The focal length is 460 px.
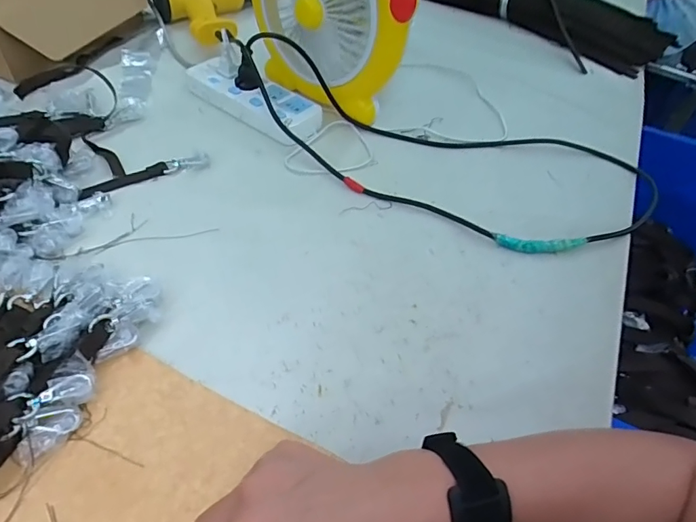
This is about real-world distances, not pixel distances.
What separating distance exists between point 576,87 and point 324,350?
0.64 meters

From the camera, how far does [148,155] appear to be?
1.835 feet

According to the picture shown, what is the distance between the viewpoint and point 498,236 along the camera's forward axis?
0.49m

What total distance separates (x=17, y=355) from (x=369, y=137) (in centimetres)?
45.4

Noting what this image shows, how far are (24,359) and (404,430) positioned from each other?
0.959 feet

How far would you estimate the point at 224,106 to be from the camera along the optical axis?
2.067 feet

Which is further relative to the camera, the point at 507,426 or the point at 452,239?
the point at 452,239

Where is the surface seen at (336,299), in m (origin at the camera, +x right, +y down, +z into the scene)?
(-0.011, 0.038, 0.444)

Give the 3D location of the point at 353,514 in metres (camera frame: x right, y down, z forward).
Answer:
(0.003, 0.134, 0.244)

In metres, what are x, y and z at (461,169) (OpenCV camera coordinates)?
(0.144, -0.115, 0.583)

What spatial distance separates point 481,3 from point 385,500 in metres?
0.95

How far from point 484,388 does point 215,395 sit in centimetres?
22.2

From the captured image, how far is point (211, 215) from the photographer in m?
0.51

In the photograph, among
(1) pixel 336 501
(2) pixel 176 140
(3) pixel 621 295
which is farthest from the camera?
(2) pixel 176 140

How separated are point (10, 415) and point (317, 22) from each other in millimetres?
503

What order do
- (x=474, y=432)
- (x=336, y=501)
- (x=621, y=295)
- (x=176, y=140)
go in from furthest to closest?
(x=176, y=140) > (x=621, y=295) > (x=474, y=432) > (x=336, y=501)

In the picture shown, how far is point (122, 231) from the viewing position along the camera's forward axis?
48.5 centimetres

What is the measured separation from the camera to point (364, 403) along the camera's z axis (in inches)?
14.80

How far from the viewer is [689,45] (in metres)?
1.50

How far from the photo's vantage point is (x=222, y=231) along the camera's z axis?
1.631 ft

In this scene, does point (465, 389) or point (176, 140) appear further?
point (176, 140)

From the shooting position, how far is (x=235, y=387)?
38.0 cm

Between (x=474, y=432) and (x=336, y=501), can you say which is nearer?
(x=336, y=501)
